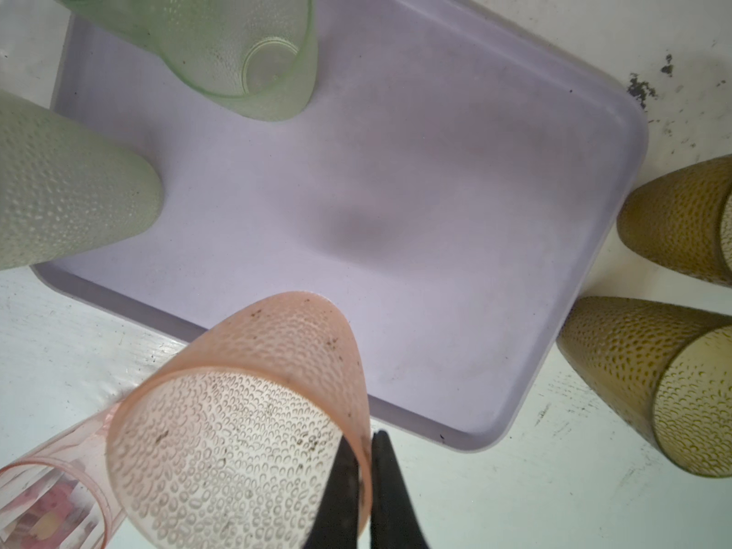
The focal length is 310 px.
[request] Camera distance of the spot at 399,223 in centimeters? Use a full sentence.
[reply] In this image, the depth of the spot at 399,223 is roughly 22.4 cm.
[request] Identify the one closer to the camera: the spot at 212,455 or the spot at 661,191. Use a full sentence.
[reply] Out of the spot at 212,455 and the spot at 661,191, closest to the camera is the spot at 212,455.
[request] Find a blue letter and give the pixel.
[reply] The camera can't see the blue letter from here.
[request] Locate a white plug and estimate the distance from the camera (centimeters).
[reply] This photo doesn't show any white plug.
[request] The spot at 449,54 from the tray @ 402,238, distance in centimeters? Use a full sentence.
[reply] The Euclidean distance from the spot at 449,54 to the tray @ 402,238 measures 12.0 cm.
